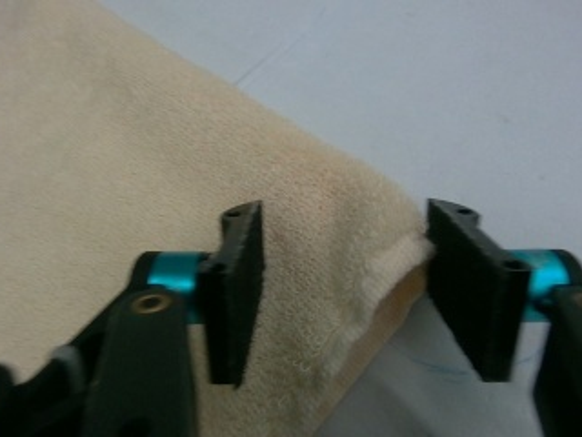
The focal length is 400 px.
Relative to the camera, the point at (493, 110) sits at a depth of 5.0 inches.
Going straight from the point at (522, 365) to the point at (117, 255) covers 4.1 inches.
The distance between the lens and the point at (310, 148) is 4.4 inches.
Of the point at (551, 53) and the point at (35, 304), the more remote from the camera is the point at (551, 53).
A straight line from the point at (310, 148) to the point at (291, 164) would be 0.3 inches long.
